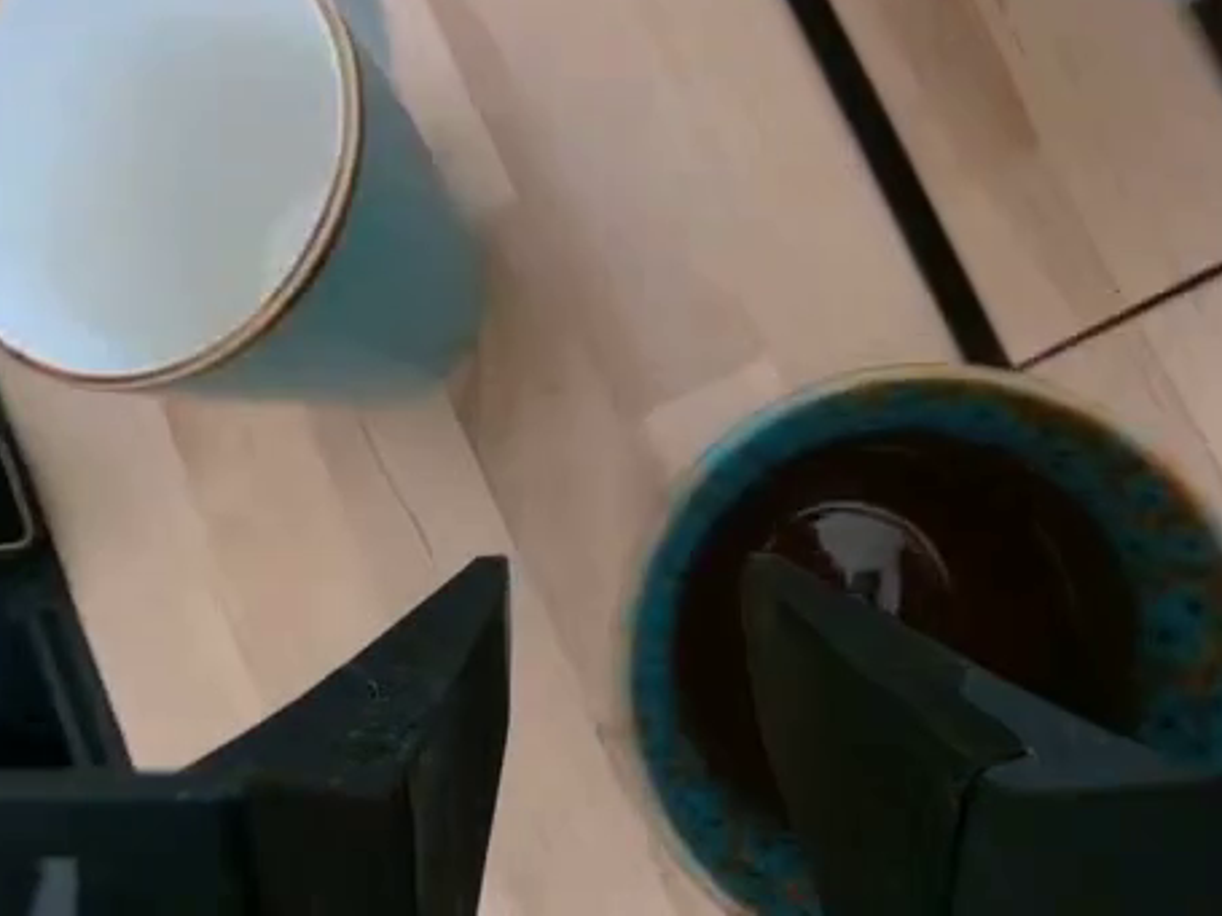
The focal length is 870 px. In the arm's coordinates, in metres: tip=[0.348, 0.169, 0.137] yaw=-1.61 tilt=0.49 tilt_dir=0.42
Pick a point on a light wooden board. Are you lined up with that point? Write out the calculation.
Light wooden board: at (1089, 162)
Spot straight below the gripper: (706, 538)
Error right in the image ≈ 0.106 m
Error up in the image ≈ 0.104 m
Image right, in the arm's axes = (cos(yaw), sin(yaw)) = (cos(-1.61), sin(-1.61)) = (-0.039, -0.999)
Image up, in the arm's axes = (-sin(yaw), cos(yaw)) = (0.999, -0.039)
Move = error right · image right + error up · image up = 0.106 · (-0.039, -0.999) + 0.104 · (0.999, -0.039) = (0.100, -0.110) m
New position = tip + move = (0.348, 0.169) + (0.100, -0.110) = (0.448, 0.059) m
Length of the move = √(0.100² + (-0.110)²) = 0.149 m
Lined up (within 0.02 m)? 0.149 ≥ 0.02, so no
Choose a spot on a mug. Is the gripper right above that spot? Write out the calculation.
Mug: at (200, 235)
Spot straight below the gripper: (706, 538)
Error right in the image ≈ -0.084 m
Error up in the image ≈ 0.059 m
Image right, in the arm's axes = (cos(yaw), sin(yaw)) = (cos(-1.61), sin(-1.61)) = (-0.039, -0.999)
Image up, in the arm's axes = (-sin(yaw), cos(yaw)) = (0.999, -0.039)
Move = error right · image right + error up · image up = -0.084 · (-0.039, -0.999) + 0.059 · (0.999, -0.039) = (0.062, 0.082) m
New position = tip + move = (0.348, 0.169) + (0.062, 0.082) = (0.410, 0.251) m
Length of the move = √(0.062² + 0.082²) = 0.103 m
Lined up (within 0.02 m)? 0.103 ≥ 0.02, so no
